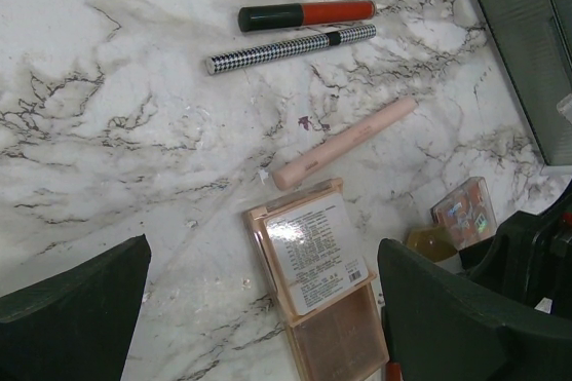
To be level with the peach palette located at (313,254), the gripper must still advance 46 millimetres.
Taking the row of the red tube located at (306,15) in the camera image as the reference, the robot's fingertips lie below it.
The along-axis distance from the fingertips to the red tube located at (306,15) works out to 158 millimetres.
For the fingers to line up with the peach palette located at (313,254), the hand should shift 26 millimetres to the right.
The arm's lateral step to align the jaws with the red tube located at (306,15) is 23 millimetres to the right.
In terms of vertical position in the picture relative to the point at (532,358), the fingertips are further up.
